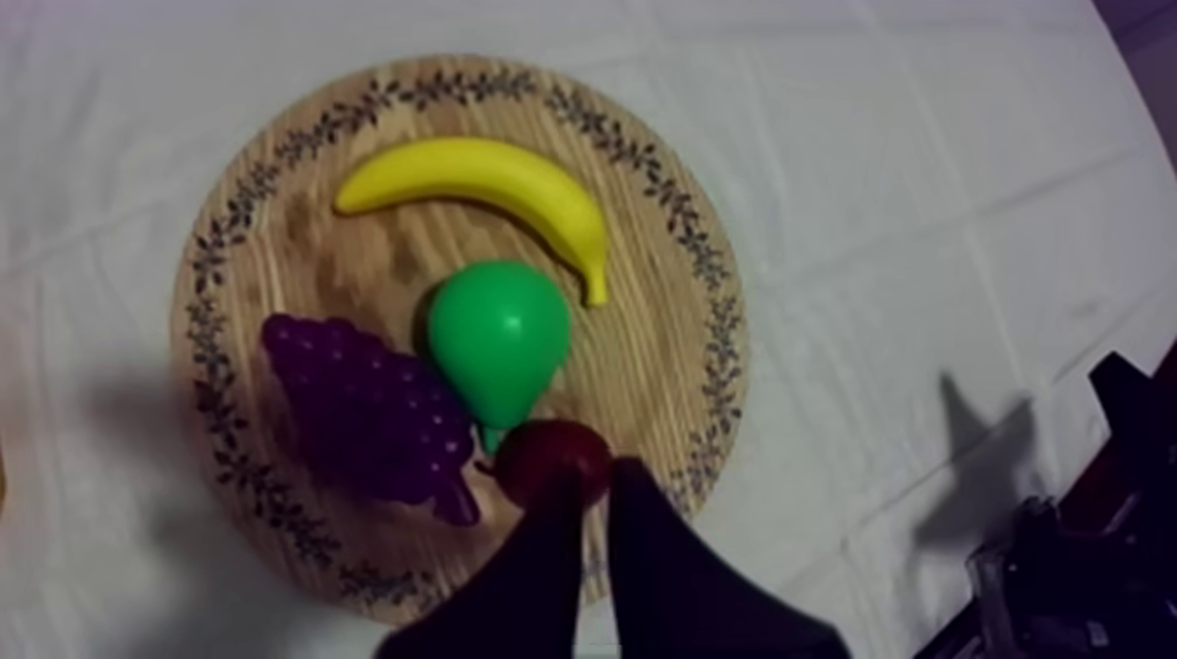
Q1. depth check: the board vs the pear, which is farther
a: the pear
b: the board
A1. b: the board

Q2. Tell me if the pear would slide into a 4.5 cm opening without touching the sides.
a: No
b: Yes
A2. a: No

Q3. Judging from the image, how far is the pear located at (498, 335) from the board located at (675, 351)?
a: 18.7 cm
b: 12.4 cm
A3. b: 12.4 cm

